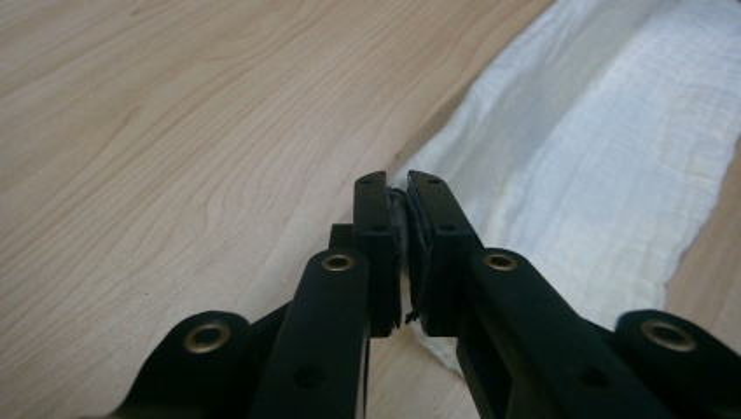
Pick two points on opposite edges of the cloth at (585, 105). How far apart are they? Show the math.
Physical span: about 13.1 cm
Endpoints: (505, 48), (716, 199)
Apparent span = sqrt((716 - 505)^2 + (199 - 48)^2) = 259 px
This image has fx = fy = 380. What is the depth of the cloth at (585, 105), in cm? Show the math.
Depth = focal length * physical span / apparent span = 380 * 13.1 / 259 = 19.2 cm
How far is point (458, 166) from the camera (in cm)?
18.5
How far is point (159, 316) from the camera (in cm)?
15.2
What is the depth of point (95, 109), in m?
0.196
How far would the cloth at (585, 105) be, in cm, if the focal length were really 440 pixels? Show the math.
Depth = focal length * physical span / apparent span = 440 * 13.1 / 259 = 22.3 cm
